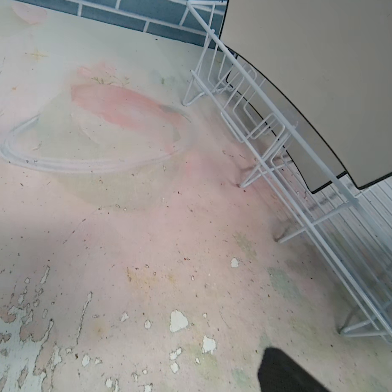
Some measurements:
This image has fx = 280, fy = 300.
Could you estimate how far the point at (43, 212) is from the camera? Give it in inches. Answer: 10.4 inches
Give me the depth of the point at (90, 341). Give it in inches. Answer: 9.3 inches
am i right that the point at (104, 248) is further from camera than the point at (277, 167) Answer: no
